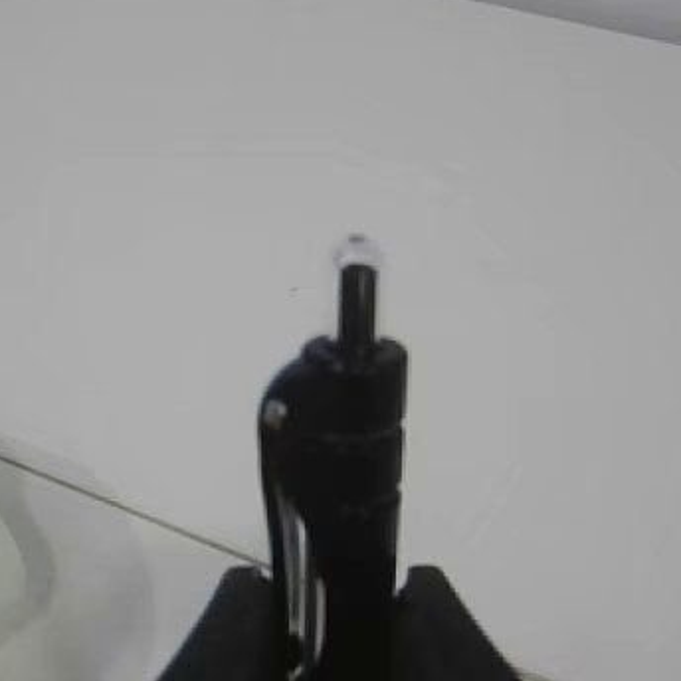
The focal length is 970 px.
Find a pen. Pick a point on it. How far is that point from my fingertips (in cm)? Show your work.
Where the fingertips would meet: at (327, 596), depth: about 12.1 cm
Pen: at (329, 418), depth: about 10.0 cm
Forward = object depth - fingertip depth = 10.0 - 12.1 = -2.1 cm
Right of the fingertips: about 0.0 cm
Down from the fingertips: about -2.3 cm
Total distance = sqrt(forward^2 + right^2 + down^2) = sqrt((-2.1)^2 + 0.0^2 + (-2.3)^2) = 3.1 cm
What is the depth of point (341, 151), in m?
0.637
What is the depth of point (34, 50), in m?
0.730
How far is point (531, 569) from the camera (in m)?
0.399
